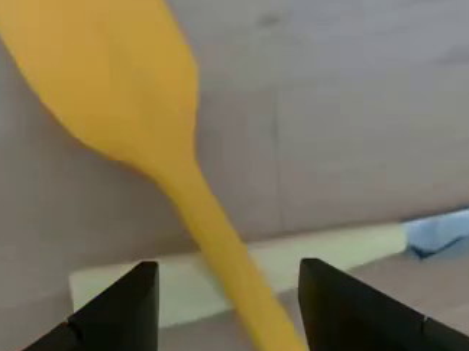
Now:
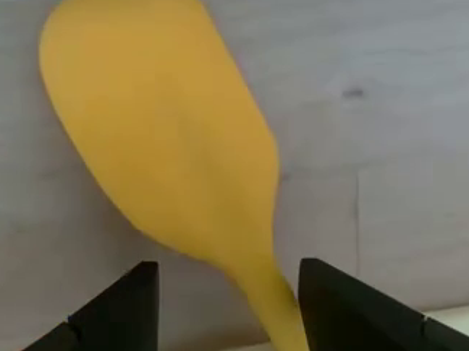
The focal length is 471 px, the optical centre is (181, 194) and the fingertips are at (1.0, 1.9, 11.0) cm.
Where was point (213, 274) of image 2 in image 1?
[145, 184]
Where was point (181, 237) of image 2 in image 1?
[117, 150]
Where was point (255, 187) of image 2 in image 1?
[178, 107]
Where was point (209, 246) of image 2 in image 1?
[140, 158]
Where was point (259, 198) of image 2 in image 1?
[182, 116]
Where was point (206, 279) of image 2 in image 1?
[137, 187]
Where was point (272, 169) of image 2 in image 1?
[194, 92]
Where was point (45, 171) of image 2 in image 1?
out of view
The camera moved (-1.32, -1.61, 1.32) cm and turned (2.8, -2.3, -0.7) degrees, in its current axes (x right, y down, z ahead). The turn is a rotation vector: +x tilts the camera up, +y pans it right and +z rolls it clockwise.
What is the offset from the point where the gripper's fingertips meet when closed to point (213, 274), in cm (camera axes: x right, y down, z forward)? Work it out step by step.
In image 1: (145, 184)
Lens distortion: small
Corrected for the turn = (145, 184) rotated by (-2.8, 2.3, 0.7) degrees = (164, 207)
Parallax in y = 207 - 274 = -67 px
Pixels from centre = 207 - 194 = 13 px
Depth = (focal length · move down - pixels from centre · move ahead) / parallax = (471 · (-1.61) - 13 · 1.32) / (-67) = (-758.31 - 17.16) / (-67) = -775.47 / (-67) = 11.6 cm
Right of the camera = (x - centre x) · depth / focal length = (213 - 181) · 11.6 / 471 = 0.8 cm
Down from the camera = (y - centre y) · depth / focal length = (274 - 194) · 11.6 / 471 = 2.0 cm
From the fingertips = (right, down, depth) - fingertips = (0.8, 2.0, 11.6) - (1.0, 1.9, 11.0) = (-0.2, 0.1, 0.6) cm
Is that point where the fingertips would close? maybe
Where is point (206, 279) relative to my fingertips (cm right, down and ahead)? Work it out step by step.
In image 1: (137, 187)
Lens distortion: small
Corrected for the turn = (137, 187) rotated by (-2.8, 2.3, 0.7) degrees = (156, 210)
Parallax in y = 210 - 279 = -69 px
Pixels from centre = 210 - 194 = 16 px
Depth = (focal length · move down - pixels from centre · move ahead) / parallax = (471 · (-1.61) - 16 · 1.32) / (-69) = (-758.31 - 21.12) / (-69) = -779.43 / (-69) = 11.3 cm
Right of the camera = (x - centre x) · depth / focal length = (206 - 181) · 11.3 / 471 = 0.6 cm
Down from the camera = (y - centre y) · depth / focal length = (279 - 194) · 11.3 / 471 = 2.0 cm
From the fingertips = (right, down, depth) - fingertips = (0.6, 2.0, 11.3) - (1.0, 1.9, 11.0) = (-0.4, 0.1, 0.3) cm
Is that point where the fingertips would close? yes
